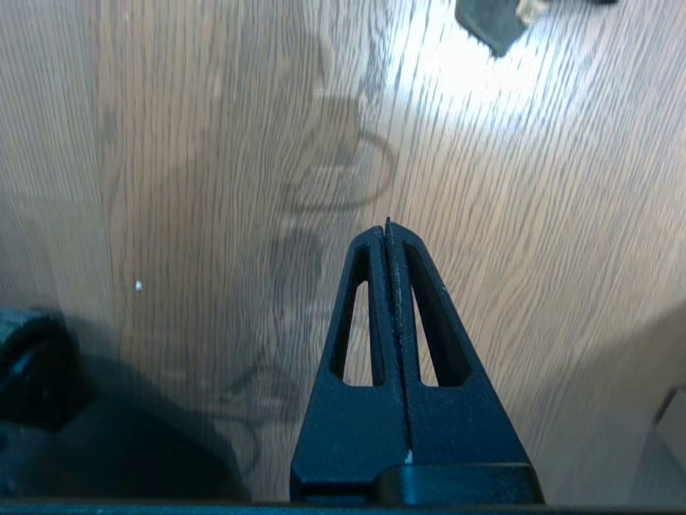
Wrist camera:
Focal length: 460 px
<question>Is the camera more than 30 centimetres away from the surface at x=289, y=428?</question>
<answer>Yes.</answer>
<question>Is the camera more than 93 centimetres away from the surface at x=524, y=399?</question>
<answer>No.</answer>
<question>Is the camera more than 20 centimetres away from the surface at x=331, y=79?</question>
<answer>Yes.</answer>
<question>Is the camera more than 20 centimetres away from the surface at x=668, y=397?</question>
<answer>Yes.</answer>
<question>Is the camera more than 60 centimetres away from the surface at x=163, y=274?</question>
<answer>No.</answer>
<question>Is the camera more than 20 centimetres away from the surface at x=298, y=74?</question>
<answer>Yes.</answer>
<question>What's the camera depth reading for the surface at x=249, y=176?</question>
<answer>43.0 centimetres.</answer>
